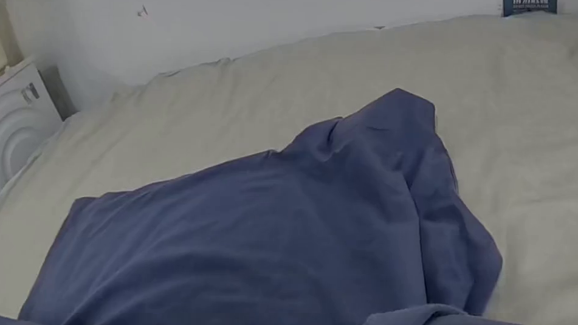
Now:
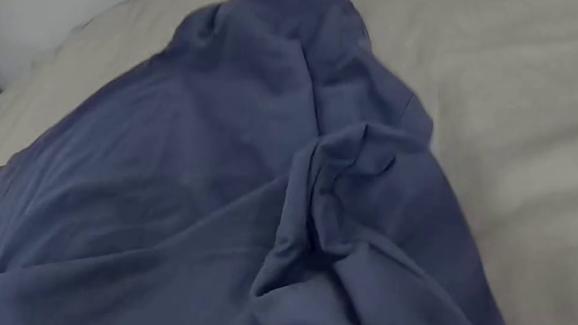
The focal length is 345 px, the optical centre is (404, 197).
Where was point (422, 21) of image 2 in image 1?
[496, 169]
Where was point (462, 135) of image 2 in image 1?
[521, 272]
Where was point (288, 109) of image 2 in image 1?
[400, 236]
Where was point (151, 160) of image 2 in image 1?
[278, 249]
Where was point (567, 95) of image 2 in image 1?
out of view
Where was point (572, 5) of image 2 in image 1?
out of view
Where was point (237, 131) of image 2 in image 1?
[358, 244]
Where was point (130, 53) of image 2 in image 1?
[234, 132]
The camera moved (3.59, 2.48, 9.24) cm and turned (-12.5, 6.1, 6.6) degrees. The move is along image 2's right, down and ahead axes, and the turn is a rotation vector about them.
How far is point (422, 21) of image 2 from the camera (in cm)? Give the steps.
In image 1: (496, 169)
Lens distortion: too large to triangulate
Estimated depth ≈ 25.1 cm
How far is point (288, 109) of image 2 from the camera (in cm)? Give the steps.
In image 1: (400, 236)
Lens distortion: too large to triangulate
Estimated depth ≈ 19.8 cm
